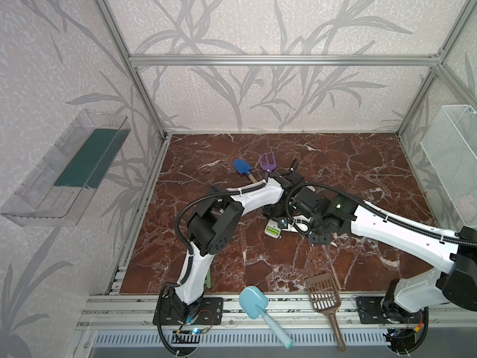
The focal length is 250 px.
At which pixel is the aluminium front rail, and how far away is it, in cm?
(100, 310), 76.9 cm
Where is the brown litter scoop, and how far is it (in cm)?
(323, 292), 79.3 cm
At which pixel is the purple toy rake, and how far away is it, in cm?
(267, 166), 111.8 cm
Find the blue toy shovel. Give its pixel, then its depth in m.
(242, 167), 1.111 m
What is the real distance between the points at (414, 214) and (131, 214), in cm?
113.2
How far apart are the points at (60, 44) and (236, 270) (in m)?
0.844
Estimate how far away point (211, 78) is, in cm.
105.7
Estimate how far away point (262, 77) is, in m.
1.064
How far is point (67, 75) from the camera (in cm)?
70.4
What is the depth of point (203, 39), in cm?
93.2
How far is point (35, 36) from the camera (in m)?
0.609
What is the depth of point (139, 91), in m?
1.054
